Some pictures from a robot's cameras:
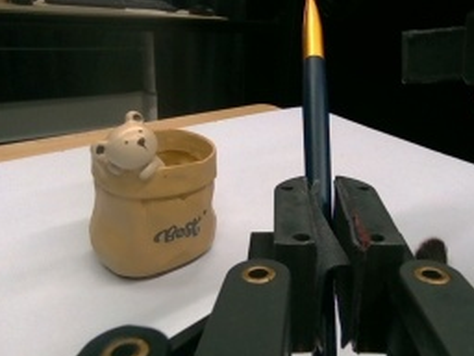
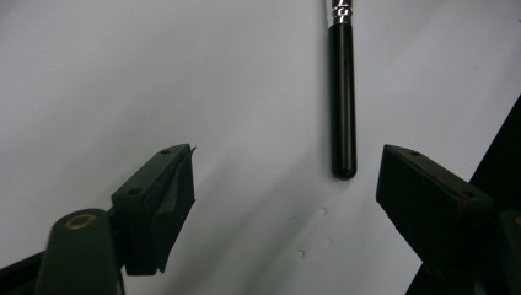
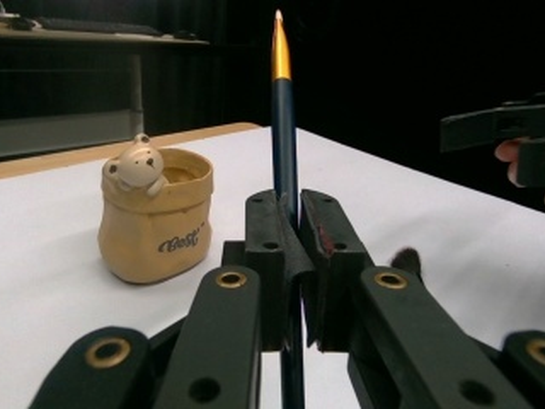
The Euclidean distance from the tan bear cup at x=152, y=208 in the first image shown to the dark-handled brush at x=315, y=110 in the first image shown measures 166 mm.
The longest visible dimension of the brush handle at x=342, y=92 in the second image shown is 75 mm.
